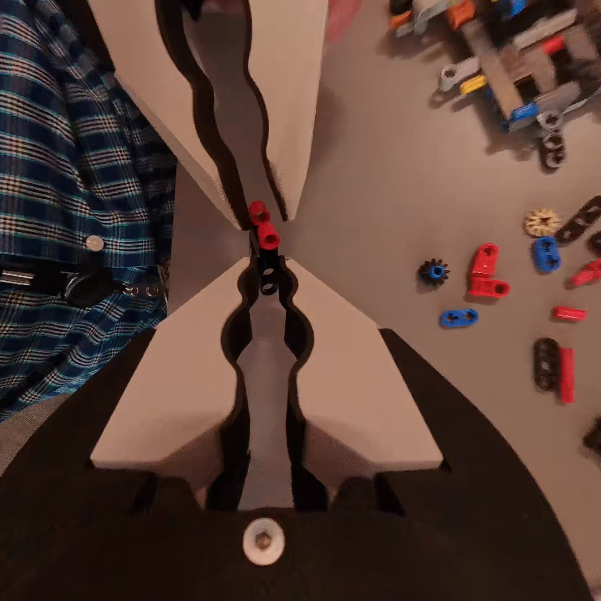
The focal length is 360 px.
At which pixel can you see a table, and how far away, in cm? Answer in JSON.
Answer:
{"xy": [580, 284], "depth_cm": 16.6}

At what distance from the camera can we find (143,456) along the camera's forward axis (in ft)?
0.204

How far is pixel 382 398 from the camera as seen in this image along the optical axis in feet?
0.256

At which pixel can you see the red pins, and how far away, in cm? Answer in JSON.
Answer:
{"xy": [269, 238], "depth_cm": 13.6}

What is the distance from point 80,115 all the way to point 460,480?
0.857 feet

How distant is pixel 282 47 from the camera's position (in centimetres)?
9.9

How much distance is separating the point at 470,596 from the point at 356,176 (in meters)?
0.176

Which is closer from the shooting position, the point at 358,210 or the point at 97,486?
the point at 97,486

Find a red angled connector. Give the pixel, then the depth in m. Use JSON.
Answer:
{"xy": [485, 269], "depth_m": 0.171}

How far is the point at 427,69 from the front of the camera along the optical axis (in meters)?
0.183

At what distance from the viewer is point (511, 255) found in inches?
6.91

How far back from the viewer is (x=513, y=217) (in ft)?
0.575

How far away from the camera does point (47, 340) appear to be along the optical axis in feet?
0.719

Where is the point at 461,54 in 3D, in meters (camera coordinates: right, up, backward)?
(0.077, 0.119, -0.179)

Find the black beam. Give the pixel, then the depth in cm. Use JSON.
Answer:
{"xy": [269, 277], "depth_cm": 14.4}

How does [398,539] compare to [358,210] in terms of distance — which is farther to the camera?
[358,210]

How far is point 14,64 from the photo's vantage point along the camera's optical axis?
0.165 m

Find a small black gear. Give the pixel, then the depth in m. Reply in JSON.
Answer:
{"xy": [434, 272], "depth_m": 0.171}

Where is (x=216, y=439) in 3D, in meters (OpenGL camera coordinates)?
(-0.016, -0.026, -0.067)

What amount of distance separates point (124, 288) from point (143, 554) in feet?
0.736

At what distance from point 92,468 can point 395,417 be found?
0.057 m
